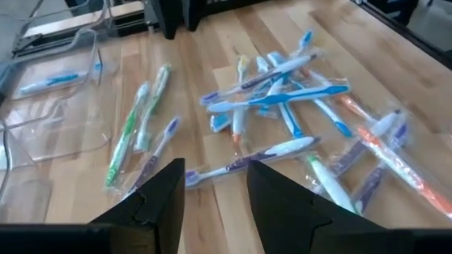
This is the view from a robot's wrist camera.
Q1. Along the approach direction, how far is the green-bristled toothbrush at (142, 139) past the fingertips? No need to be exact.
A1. 0.24m

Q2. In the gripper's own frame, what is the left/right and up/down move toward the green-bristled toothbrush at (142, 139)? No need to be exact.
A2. 0.08m to the left, then 0.08m down

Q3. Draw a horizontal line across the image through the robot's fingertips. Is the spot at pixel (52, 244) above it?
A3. no

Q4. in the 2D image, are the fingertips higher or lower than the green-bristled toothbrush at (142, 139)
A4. lower

